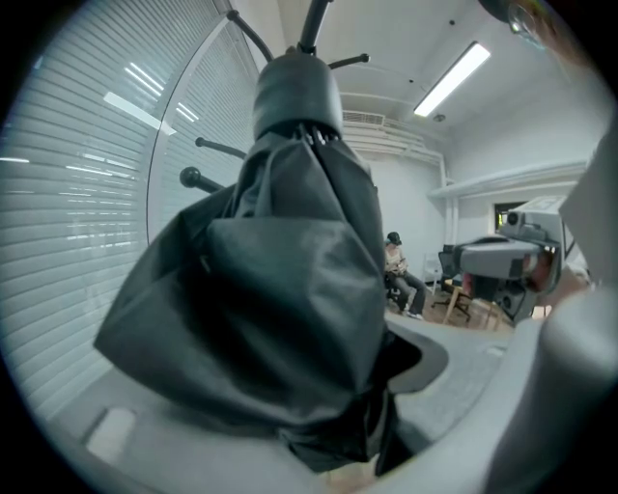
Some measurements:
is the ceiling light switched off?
no, it's on

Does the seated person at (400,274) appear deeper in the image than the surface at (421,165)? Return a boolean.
false

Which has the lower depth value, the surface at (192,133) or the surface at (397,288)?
The surface at (192,133) is closest.

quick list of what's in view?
black folded umbrella, window blinds, table, seated person, ceiling light, pipes, grey robotic device

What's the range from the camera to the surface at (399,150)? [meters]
About 2.39 meters from the camera.

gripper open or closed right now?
can't tell from this view

